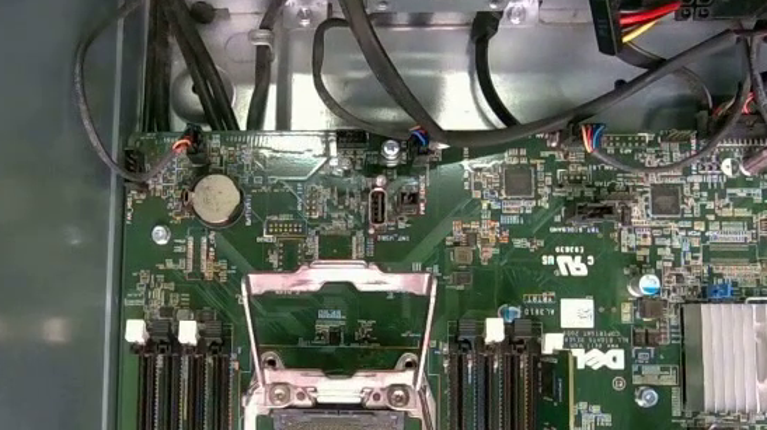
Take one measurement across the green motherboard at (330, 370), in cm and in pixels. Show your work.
Real size ≈ 22.4 cm
Edge pixels: (121, 365), (683, 379)
Apparent size = √((683 − 121)² + (379 − 365)²) = 562 px
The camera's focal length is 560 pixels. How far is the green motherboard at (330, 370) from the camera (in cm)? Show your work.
Distance = focal length × real size ÷ apparent size = 560 × 22.4 ÷ 562 = 22.3 cm
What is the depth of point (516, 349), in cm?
20.8
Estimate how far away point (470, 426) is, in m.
0.22
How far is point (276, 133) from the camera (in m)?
0.23
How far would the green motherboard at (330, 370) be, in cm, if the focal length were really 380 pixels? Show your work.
Distance = focal length × real size ÷ apparent size = 380 × 22.4 ÷ 562 = 15.1 cm
